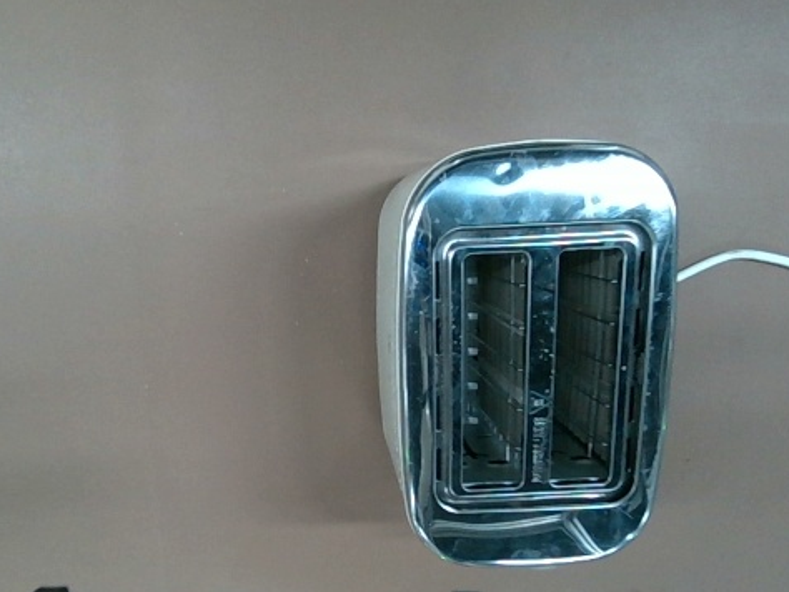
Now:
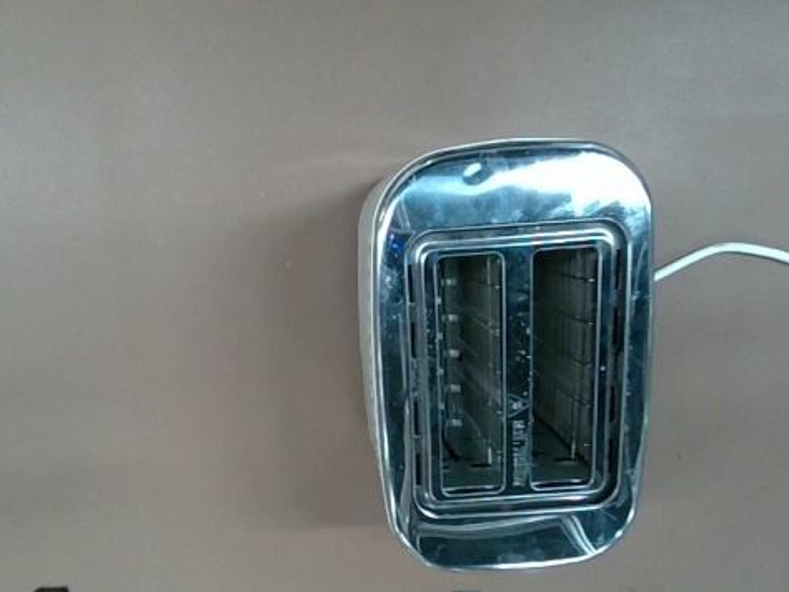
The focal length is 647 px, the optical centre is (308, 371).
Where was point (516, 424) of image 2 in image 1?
[537, 421]
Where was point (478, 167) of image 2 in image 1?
[508, 166]
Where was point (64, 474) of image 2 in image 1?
[77, 464]
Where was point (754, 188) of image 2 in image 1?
[770, 196]
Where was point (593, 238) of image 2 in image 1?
[618, 239]
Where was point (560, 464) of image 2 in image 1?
[576, 463]
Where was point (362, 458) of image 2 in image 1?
[374, 454]
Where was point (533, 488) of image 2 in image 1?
[551, 485]
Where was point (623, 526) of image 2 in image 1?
[638, 525]
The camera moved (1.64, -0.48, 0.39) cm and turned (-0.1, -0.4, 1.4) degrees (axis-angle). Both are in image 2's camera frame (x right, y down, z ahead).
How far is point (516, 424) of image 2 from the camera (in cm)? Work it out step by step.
Match in image 1: (537, 421)
Lens distortion: small
Without the rotation = (537, 421) rotated by (0.1, 0.4, -1.4) degrees = (543, 414)
Shift in x = 543 - 516 = 27 px
Pixels from centre = 543 - 308 = 235 px
Depth = (focal length × move right - pixels from centre × move ahead) / shift = (647 × 1.64 - 235 × 0.39) / 27 = (1061.08 - 91.65) / 27 = 969.43 / 27 = 35.9 cm
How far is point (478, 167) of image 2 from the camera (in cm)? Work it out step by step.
Match in image 1: (508, 166)
Lens distortion: small
Without the rotation = (508, 166) rotated by (0.1, 0.4, -1.4) degrees = (508, 159)
Shift in x = 508 - 478 = 30 px
Pixels from centre = 508 - 308 = 200 px
Depth = (focal length × move right - pixels from centre × move ahead) / shift = (647 × 1.64 - 200 × 0.39) / 30 = (1061.08 - 78) / 30 = 983.08 / 30 = 32.8 cm
